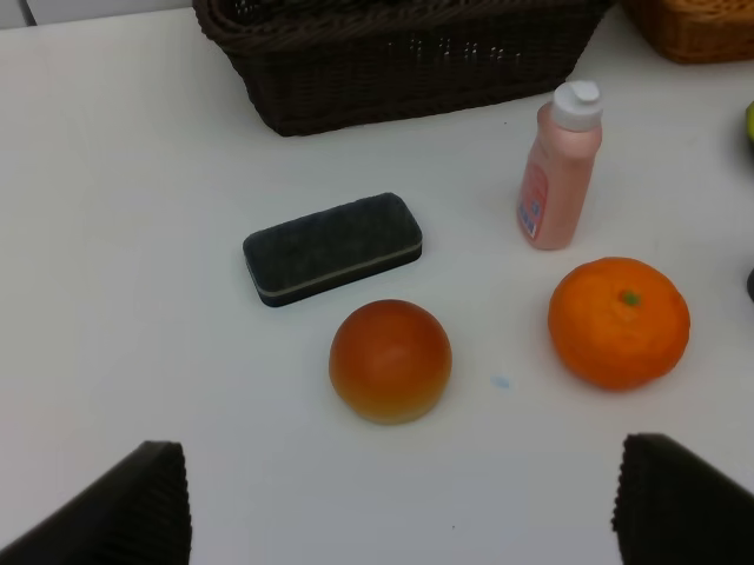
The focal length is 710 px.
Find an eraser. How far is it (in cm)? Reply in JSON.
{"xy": [332, 247], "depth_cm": 41.9}
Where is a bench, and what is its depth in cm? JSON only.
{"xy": [119, 177], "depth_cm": 47.9}
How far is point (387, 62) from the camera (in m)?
0.463
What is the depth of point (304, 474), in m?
0.348
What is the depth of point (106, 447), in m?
0.356
